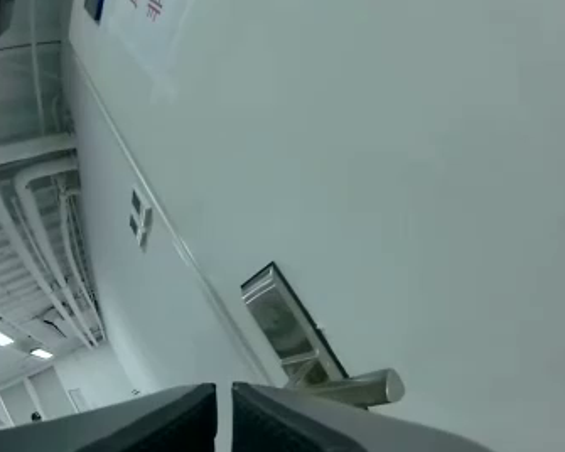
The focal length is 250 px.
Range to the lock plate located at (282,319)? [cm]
The lock plate located at (282,319) sits about 29.4 cm away.
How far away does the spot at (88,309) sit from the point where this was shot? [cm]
I'd say 270.0 cm.
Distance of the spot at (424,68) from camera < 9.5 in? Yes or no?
yes
